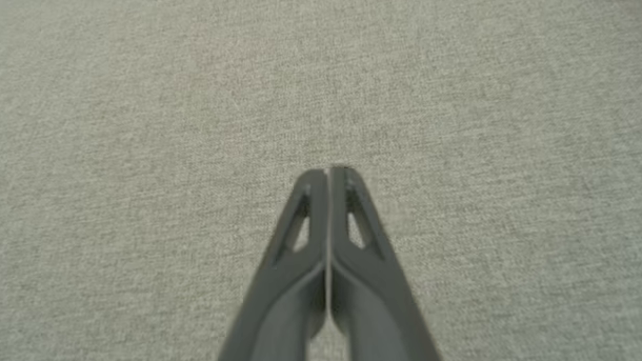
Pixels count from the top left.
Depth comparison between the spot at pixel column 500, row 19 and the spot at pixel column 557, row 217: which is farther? The spot at pixel column 500, row 19.
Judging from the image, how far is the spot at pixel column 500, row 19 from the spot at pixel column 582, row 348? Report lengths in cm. Roughly 14.5 centimetres.
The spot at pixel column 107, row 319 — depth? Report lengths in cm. Roughly 17.5 centimetres.
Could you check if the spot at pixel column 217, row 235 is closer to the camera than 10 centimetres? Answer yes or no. No.
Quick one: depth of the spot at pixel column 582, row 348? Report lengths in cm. Roughly 14.3 centimetres.
